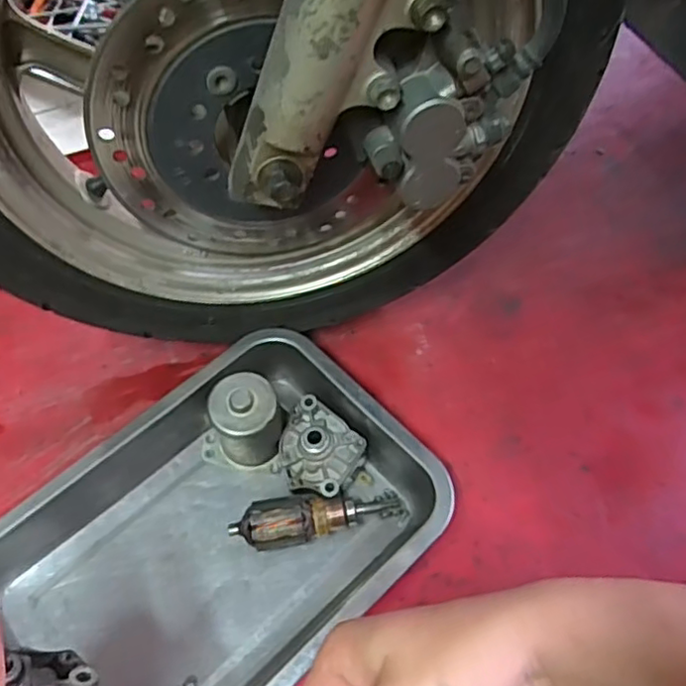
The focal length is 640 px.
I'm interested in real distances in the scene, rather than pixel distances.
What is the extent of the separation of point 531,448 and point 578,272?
17.7 cm

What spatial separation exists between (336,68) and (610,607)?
10.05 inches

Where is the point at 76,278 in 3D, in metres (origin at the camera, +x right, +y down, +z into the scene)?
(-0.180, -0.044, 0.432)

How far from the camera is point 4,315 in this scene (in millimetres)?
569

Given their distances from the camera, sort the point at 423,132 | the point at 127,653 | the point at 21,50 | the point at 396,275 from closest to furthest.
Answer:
the point at 423,132 < the point at 21,50 < the point at 127,653 < the point at 396,275

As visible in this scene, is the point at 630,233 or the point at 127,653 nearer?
the point at 127,653

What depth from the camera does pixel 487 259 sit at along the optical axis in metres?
0.580

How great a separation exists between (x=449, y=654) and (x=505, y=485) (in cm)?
24.3

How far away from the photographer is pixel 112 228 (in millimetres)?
432

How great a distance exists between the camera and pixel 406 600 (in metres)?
0.447

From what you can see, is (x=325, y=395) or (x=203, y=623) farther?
(x=325, y=395)

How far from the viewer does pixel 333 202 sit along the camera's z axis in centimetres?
40.7

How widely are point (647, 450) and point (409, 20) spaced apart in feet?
1.222

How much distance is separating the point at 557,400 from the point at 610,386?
0.046 metres

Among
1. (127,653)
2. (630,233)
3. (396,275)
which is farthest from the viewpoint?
(630,233)

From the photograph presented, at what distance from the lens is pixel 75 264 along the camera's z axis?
16.61 inches

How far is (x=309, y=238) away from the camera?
16.78 inches

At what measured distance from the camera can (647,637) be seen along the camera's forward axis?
0.815ft

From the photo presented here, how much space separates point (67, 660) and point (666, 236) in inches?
22.48

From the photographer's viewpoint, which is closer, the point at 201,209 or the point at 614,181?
the point at 201,209

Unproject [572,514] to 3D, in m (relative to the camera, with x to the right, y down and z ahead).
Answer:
(0.169, 0.127, 0.472)

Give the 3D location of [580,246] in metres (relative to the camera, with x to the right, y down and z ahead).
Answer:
(0.217, -0.088, 0.586)

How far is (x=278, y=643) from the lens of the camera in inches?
16.95
